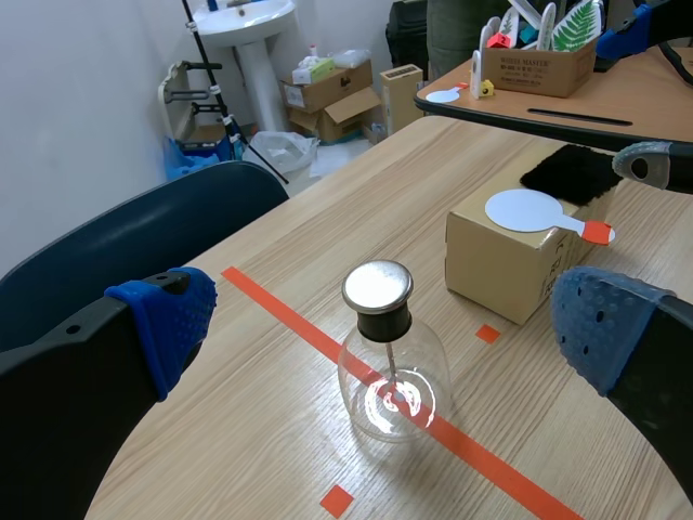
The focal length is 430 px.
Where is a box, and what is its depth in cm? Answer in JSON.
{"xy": [545, 73], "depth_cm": 81.1}
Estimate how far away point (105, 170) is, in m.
1.407
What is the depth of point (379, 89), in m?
2.471
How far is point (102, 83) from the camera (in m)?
1.534
